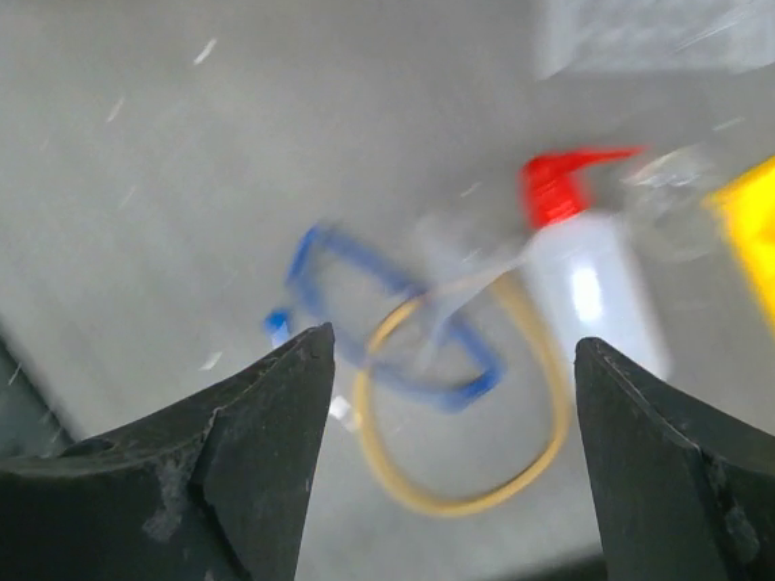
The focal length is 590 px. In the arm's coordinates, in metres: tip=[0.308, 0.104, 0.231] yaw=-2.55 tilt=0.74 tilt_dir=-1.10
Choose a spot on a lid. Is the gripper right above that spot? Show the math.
Lid: pixel (554, 199)
Where the gripper would land: (420, 251)
Offset right in the picture ≈ 0.073 m
Offset up in the picture ≈ 0.033 m
Picture right, in the arm's axes = (cos(yaw), sin(yaw)) = (cos(-2.55), sin(-2.55)) = (-0.830, -0.558)
Picture up, in the arm's axes = (-sin(yaw), cos(yaw)) = (0.558, -0.830)
Move = offset right × picture right + offset up × picture up = 0.073 × (-0.830, -0.558) + 0.033 × (0.558, -0.830) = (-0.042, -0.068) m
New position = tip + move = (0.308, 0.104) + (-0.042, -0.068) = (0.266, 0.036) m
Distance to move = √((-0.042)² + (-0.068)²) = 0.080 m
Lined up (within 0.02 m)? 0.080 ≥ 0.02, so no
